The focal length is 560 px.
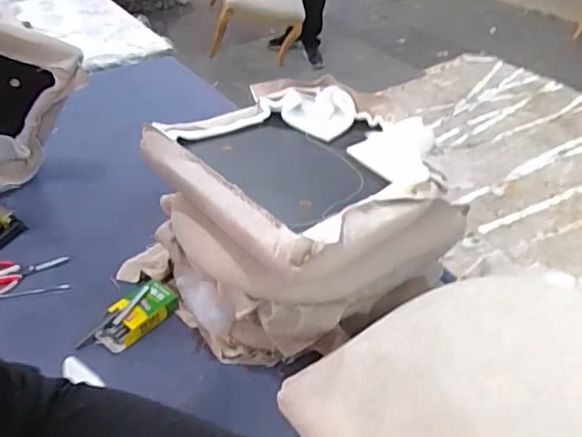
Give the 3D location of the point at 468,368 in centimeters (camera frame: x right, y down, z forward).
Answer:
(22.5, 18.9, 70.9)

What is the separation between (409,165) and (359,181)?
0.309 feet

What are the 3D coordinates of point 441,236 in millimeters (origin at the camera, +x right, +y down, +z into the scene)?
(277, 34, 1031)

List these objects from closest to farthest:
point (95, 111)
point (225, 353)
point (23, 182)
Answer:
point (225, 353) → point (23, 182) → point (95, 111)

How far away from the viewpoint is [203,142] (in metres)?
1.05

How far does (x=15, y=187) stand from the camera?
1407mm

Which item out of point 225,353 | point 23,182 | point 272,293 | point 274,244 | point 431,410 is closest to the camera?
point 431,410

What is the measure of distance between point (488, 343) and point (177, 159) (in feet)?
1.94

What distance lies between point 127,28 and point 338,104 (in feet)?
5.39

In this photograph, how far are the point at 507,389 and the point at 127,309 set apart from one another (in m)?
0.68

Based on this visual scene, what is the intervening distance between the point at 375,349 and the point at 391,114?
53.9 cm

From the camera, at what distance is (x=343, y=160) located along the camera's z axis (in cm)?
102.8

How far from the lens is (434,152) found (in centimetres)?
104.4

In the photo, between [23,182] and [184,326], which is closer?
[184,326]

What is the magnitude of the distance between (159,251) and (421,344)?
25.92 inches

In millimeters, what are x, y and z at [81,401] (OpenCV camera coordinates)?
(-137, 120, 362)

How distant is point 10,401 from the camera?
353 mm

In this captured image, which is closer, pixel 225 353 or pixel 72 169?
pixel 225 353

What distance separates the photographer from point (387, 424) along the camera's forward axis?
682mm

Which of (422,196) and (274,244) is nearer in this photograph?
(274,244)

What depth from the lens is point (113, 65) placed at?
210.5cm

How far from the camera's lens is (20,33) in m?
1.23

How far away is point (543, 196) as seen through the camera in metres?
2.73
